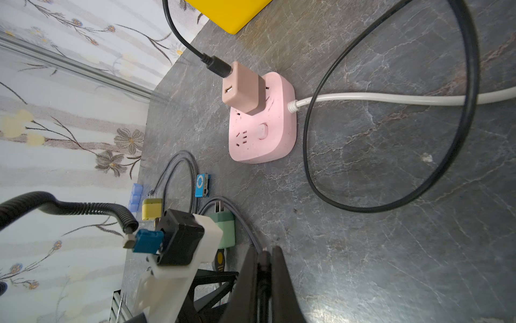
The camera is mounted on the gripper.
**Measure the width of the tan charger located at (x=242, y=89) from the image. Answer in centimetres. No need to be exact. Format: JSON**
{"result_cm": 5}

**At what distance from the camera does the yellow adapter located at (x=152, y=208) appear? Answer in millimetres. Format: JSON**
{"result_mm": 451}

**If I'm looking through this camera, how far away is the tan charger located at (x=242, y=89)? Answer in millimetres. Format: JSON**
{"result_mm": 191}

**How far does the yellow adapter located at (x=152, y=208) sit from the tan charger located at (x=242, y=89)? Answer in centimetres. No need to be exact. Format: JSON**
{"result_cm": 41}

